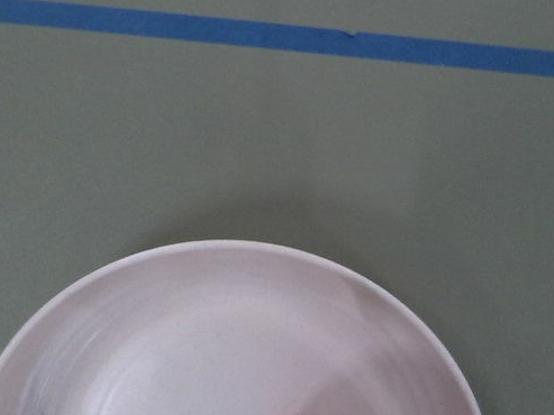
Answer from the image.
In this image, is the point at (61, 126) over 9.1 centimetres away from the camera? Yes.
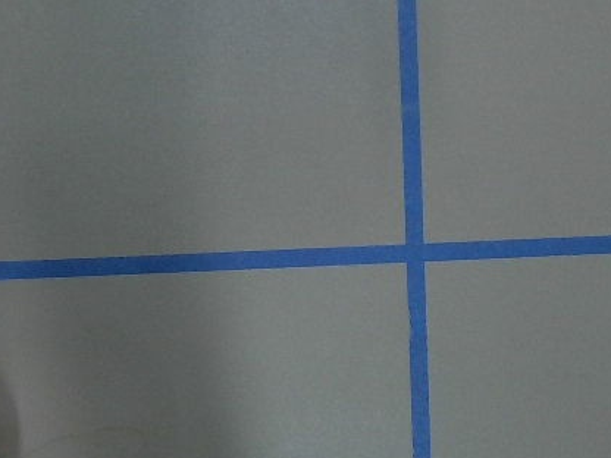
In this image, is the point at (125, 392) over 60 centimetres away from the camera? No.
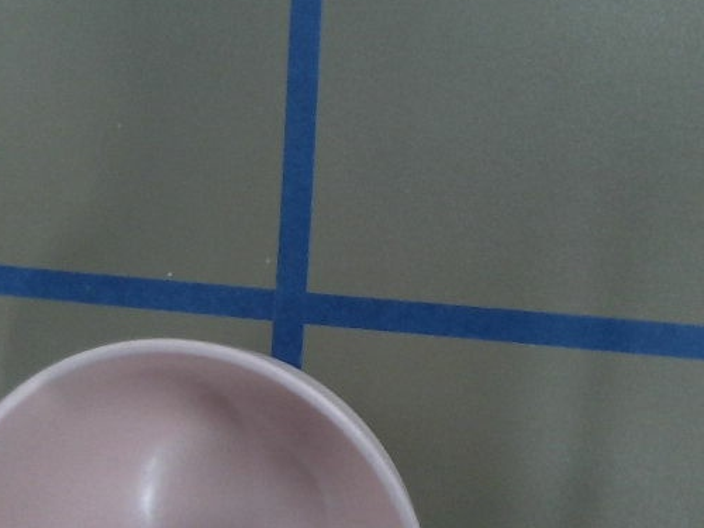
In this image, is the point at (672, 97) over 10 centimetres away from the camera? Yes.
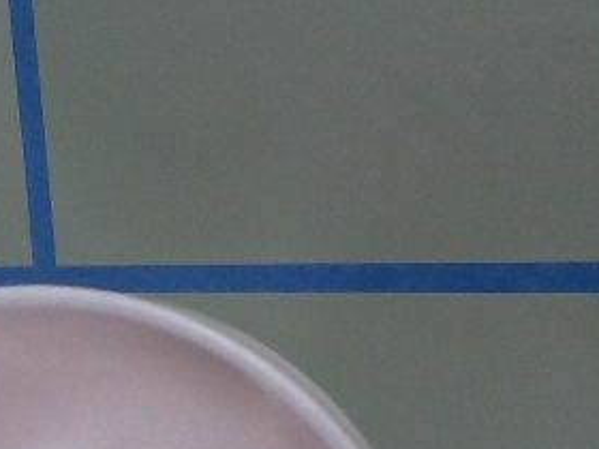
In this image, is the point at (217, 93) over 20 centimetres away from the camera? Yes.
